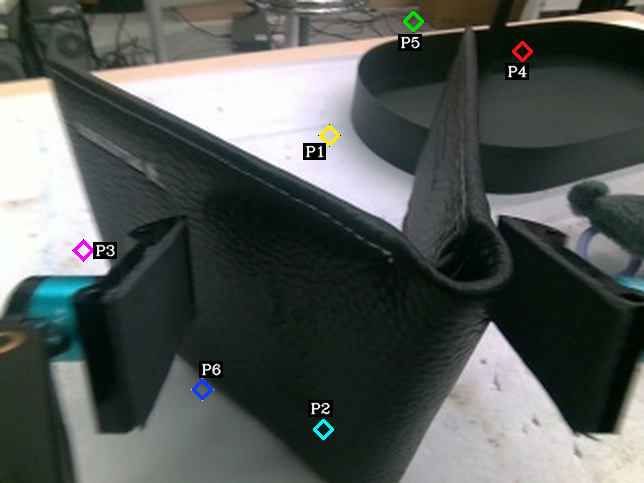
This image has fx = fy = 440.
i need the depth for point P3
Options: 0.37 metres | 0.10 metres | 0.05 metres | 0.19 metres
0.19 metres
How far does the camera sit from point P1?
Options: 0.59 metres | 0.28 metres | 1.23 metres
0.28 metres
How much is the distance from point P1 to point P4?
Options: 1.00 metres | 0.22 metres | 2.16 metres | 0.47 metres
0.22 metres
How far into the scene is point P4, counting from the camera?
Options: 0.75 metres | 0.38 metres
0.38 metres
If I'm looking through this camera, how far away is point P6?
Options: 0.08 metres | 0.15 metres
0.15 metres
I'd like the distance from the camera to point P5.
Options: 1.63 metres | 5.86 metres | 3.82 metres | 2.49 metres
2.49 metres
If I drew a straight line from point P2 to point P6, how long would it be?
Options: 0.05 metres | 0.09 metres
0.05 metres
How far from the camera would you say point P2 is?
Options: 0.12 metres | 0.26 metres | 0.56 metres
0.12 metres
